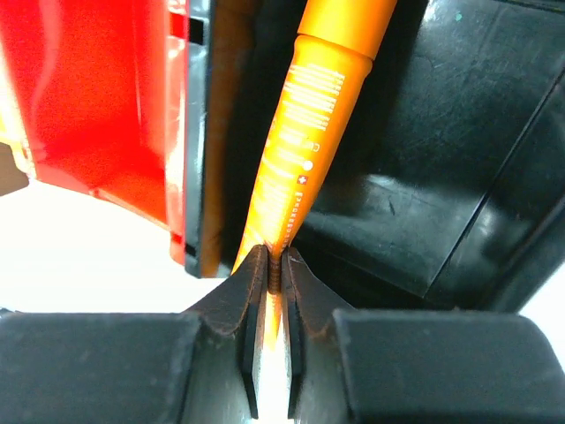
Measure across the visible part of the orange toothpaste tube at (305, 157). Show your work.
True size ≈ 2.5 cm
Endpoints: (265, 144), (329, 166)
Apparent size = √((329 − 265)² + (166 − 144)²) = 68 px
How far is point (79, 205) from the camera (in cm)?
35.3
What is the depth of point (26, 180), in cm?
37.4
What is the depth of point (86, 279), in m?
0.426
